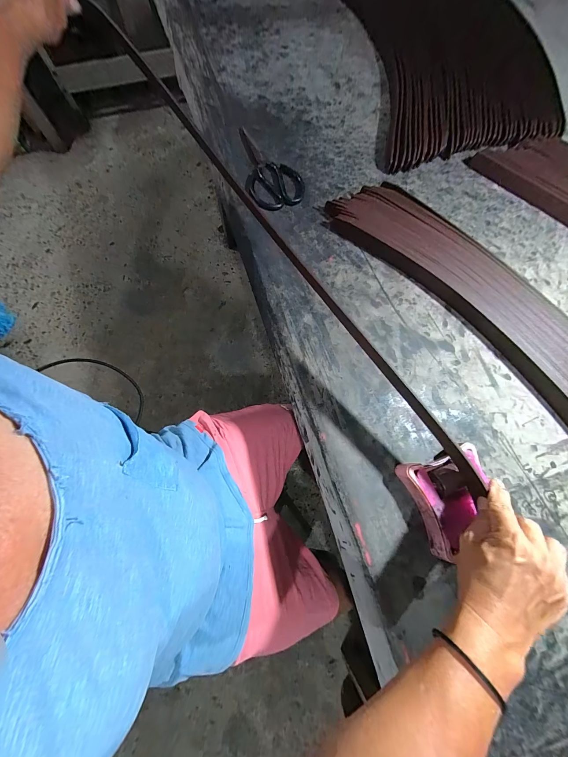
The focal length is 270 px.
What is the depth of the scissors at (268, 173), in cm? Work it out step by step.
Edges: (239, 135), (305, 188)
Actual span across the view ≈ 17.1 cm
Span in the image = sqrt((305 - 239)^2 + (188 - 135)^2) = 85 px
Distance from the camera = focal length * actual span / span in the image = 270 * 17.1 / 85 = 54.3 cm
